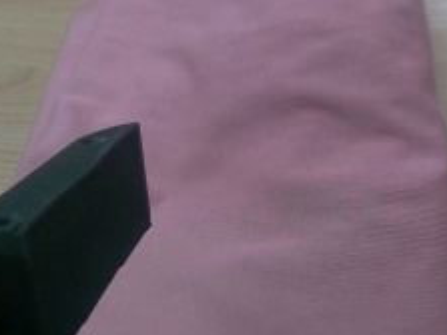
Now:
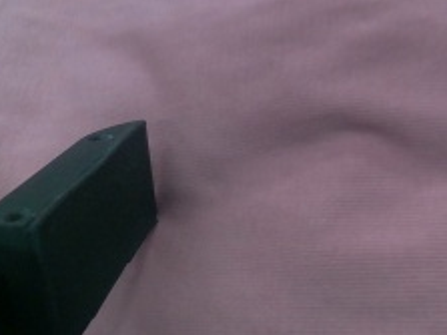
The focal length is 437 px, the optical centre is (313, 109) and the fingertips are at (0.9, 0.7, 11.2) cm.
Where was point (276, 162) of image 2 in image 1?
[264, 126]
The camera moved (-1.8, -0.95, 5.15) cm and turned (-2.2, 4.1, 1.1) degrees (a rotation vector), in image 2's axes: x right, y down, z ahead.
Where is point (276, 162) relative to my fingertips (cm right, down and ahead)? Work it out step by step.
In image 1: (264, 126)
Lens distortion: small
Without the rotation = (264, 126) rotated by (2.2, -4.1, -1.1) degrees = (232, 111)
Disparity in y = 111 − 162 = -51 px
Pixels from centre = 111 − 109 = 2 px
Depth = (focal length × move down − pixels from centre × move ahead) / disparity = (437 × (-0.95) − 2 × 5.15) / (-51) = (-415.15 − 10.3) / (-51) = -425.45 / (-51) = 8.3 cm
Right of the camera = (x − centre x) × depth / focal length = (276 − 313) × 8.3 / 437 = -0.7 cm
Down from the camera = (y − centre y) × depth / focal length = (162 − 109) × 8.3 / 437 = 1.0 cm
Offset = (right, down, depth) − fingertips = (-0.7, 1.0, 8.3) − (0.9, 0.7, 11.2) = (-1.6, 0.3, -2.9) cm
Between the fingers? maybe
